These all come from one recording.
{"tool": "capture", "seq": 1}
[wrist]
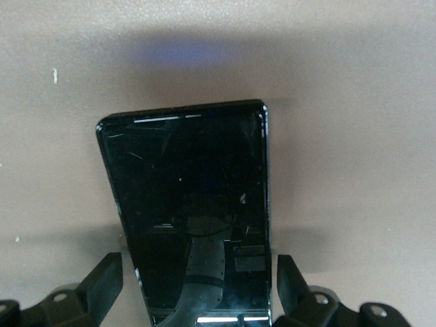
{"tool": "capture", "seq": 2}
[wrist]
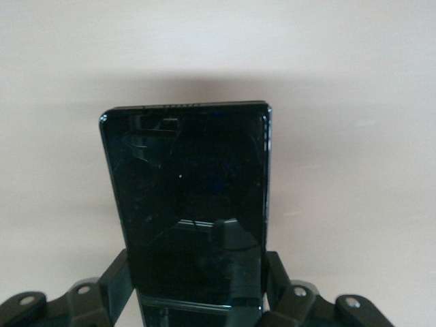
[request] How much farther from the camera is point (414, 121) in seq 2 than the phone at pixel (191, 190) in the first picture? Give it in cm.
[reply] 8.4 centimetres
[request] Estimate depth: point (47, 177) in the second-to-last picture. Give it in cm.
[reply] 12.6 centimetres
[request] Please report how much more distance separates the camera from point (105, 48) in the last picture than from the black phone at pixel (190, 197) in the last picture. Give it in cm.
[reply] 6.2 centimetres
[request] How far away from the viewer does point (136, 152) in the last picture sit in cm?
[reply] 11.1 centimetres
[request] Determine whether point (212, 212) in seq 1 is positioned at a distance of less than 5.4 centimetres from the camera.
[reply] no
